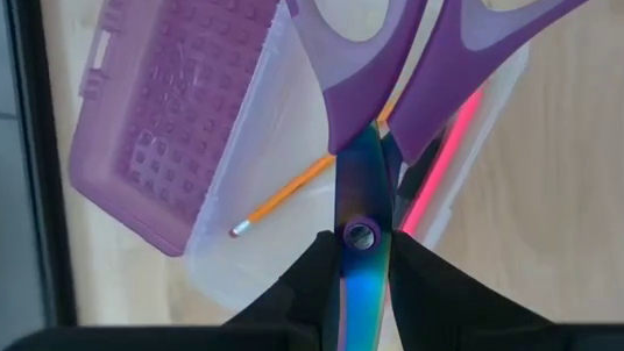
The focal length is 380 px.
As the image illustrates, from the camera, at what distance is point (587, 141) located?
18.7 centimetres

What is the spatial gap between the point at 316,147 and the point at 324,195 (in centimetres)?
3.2

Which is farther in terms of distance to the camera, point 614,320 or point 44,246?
point 44,246

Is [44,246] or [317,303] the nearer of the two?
[317,303]

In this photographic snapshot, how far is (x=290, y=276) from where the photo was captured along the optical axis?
77 millimetres

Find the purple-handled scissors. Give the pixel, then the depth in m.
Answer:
[375, 78], 0.085 m

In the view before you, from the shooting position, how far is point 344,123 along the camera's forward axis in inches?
3.57

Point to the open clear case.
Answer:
(248, 264)

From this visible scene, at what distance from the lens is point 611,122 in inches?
7.17

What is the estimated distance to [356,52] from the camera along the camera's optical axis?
0.09 metres

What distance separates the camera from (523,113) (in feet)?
0.65

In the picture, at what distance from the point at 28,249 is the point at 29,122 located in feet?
0.37

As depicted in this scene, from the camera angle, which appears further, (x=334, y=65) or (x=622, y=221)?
(x=622, y=221)

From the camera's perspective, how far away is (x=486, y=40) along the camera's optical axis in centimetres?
8.0

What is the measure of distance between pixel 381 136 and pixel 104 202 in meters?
0.26

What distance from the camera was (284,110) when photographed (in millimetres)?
250

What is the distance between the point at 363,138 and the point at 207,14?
0.716 ft

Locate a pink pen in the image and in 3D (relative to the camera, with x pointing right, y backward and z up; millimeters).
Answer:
[439, 170], at (74, -216, 3)

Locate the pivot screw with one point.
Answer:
(360, 236)

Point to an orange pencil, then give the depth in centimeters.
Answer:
(288, 193), 25.4 centimeters

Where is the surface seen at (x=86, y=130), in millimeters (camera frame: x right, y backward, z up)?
(-171, -294, 34)

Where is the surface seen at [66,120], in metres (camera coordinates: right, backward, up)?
(-0.218, -0.347, 0.049)
